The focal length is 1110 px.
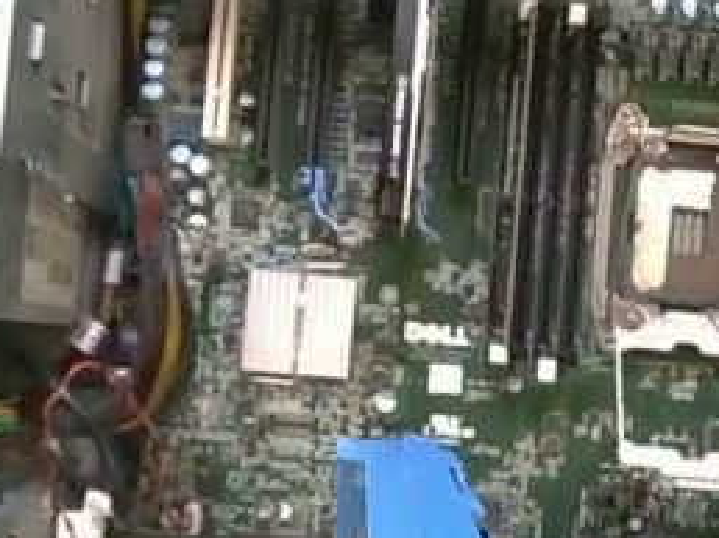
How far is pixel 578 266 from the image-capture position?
18.13 inches

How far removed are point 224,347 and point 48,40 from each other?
15.3cm

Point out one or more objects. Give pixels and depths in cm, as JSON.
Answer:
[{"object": "board", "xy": [561, 238], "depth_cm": 46.3}]

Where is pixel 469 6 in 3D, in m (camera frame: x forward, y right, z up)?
(0.467, 0.045, 0.107)

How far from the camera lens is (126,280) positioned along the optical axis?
0.456 meters

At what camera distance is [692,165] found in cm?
46.9

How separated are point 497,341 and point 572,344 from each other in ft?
0.106

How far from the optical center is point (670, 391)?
460mm

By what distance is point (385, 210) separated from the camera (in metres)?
0.395

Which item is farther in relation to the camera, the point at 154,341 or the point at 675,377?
the point at 675,377

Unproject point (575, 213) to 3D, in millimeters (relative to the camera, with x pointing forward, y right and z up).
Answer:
(463, 89, 22)

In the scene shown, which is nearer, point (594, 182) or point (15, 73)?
point (15, 73)

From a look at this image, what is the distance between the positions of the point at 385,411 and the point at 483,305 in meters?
0.060

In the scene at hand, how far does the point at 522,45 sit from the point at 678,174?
0.085 meters

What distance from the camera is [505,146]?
0.467 metres

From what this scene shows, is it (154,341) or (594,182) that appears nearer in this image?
(154,341)

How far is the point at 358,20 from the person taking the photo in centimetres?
47.2

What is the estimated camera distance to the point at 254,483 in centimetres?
45.5
